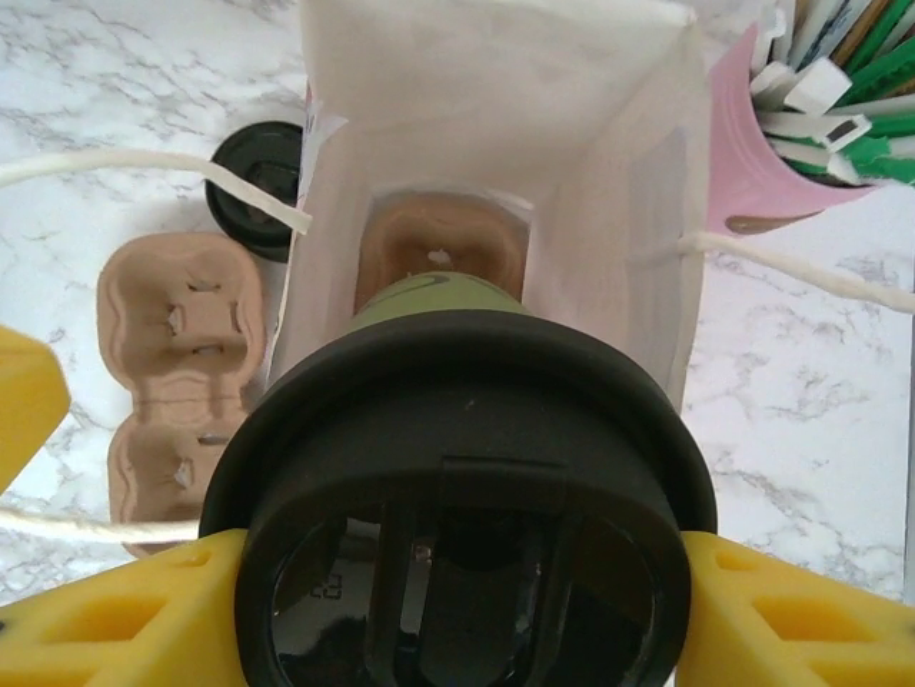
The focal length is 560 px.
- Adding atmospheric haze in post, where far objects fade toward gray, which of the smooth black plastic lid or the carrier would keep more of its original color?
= the smooth black plastic lid
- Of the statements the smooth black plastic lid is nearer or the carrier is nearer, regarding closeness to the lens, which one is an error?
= the carrier is nearer
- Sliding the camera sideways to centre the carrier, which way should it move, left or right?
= left
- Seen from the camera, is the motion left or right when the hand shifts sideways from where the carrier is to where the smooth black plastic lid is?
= right
